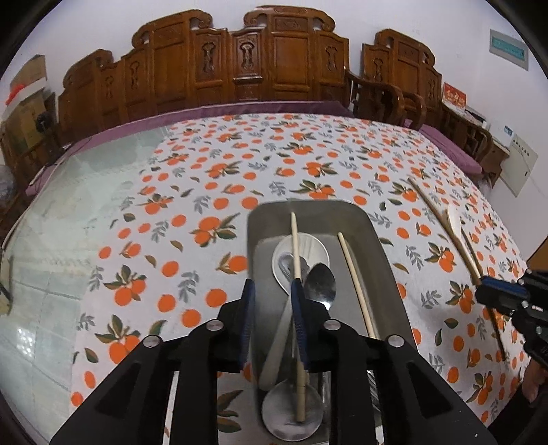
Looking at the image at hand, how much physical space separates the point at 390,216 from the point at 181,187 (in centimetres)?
32.6

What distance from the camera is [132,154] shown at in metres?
0.407

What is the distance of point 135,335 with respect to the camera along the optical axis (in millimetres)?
161

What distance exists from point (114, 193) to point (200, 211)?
0.696 feet

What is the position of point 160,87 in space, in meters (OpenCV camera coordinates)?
(-0.667, -0.861, 0.889)

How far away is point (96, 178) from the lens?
0.356 metres

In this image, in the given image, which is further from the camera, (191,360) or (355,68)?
(355,68)

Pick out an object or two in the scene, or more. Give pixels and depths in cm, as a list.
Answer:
- metal spoon (320, 282): 17.1 cm
- white spoon (453, 219): 26.3 cm
- steel tray (384, 262): 17.1 cm

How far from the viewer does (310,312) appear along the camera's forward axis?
91mm

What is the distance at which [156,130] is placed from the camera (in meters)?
0.493

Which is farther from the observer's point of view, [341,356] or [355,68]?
[355,68]

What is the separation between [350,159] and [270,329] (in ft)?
1.129

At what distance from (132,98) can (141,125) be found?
0.985 feet

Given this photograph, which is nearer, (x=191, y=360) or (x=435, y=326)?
(x=191, y=360)

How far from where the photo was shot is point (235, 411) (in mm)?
127

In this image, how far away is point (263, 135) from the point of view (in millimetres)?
437

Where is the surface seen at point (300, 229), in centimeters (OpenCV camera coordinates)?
(3.0, -0.4, 23.5)

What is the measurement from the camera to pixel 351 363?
57 mm
